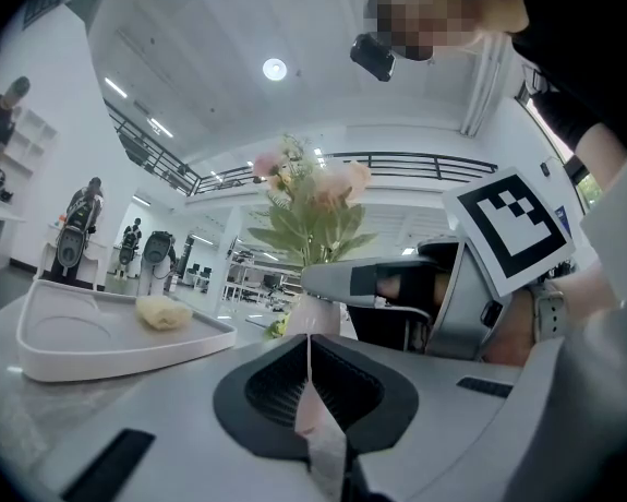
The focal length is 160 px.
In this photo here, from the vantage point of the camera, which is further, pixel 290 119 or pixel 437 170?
pixel 290 119

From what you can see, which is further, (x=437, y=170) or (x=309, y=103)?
(x=309, y=103)

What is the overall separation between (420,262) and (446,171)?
11.294ft

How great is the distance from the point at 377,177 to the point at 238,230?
2.66 m

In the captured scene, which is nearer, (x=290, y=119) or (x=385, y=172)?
(x=385, y=172)

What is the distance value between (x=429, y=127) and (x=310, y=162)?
4572 mm

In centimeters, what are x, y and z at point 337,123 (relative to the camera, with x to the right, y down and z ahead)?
(57.3, -298.2, 331.4)

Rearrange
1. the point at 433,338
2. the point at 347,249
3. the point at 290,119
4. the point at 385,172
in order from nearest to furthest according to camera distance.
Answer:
1. the point at 433,338
2. the point at 347,249
3. the point at 385,172
4. the point at 290,119

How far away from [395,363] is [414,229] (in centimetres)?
392.0

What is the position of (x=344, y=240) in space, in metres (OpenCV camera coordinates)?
(0.030, -0.010, 0.158)

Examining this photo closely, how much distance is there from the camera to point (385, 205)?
2.36 m

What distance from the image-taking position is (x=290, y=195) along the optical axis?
0.515 ft

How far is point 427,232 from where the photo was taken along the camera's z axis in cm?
331.8

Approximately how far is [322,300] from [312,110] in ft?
14.80

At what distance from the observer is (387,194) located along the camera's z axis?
229.3 cm

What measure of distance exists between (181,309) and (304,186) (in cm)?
26.9

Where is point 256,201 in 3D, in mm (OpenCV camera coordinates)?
(-1086, -963, 3008)

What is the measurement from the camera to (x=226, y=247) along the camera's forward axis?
9.443 feet

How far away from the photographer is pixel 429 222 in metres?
2.75

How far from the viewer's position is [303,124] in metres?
3.49

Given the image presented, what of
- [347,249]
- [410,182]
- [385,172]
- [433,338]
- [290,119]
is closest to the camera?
[433,338]

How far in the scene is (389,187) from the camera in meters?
2.26

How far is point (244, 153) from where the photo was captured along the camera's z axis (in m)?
4.28
